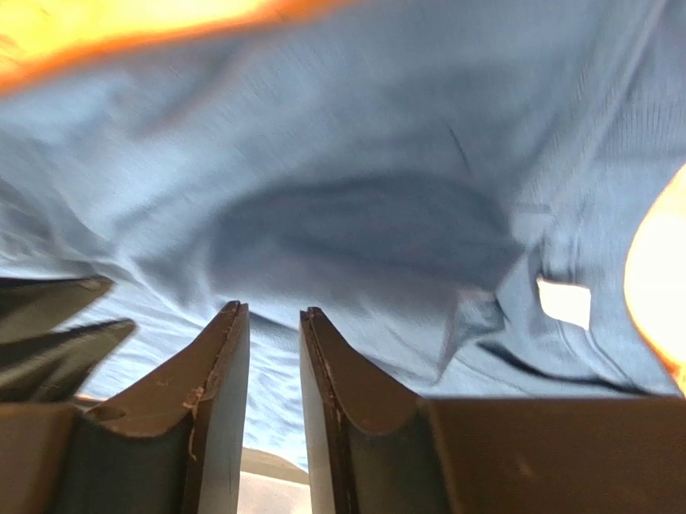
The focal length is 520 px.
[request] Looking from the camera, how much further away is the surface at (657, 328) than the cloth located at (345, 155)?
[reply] about 1.5 in
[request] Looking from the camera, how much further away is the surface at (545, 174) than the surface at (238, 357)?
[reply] about 1.8 in
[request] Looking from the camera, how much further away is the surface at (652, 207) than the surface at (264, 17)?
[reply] about 1.0 in
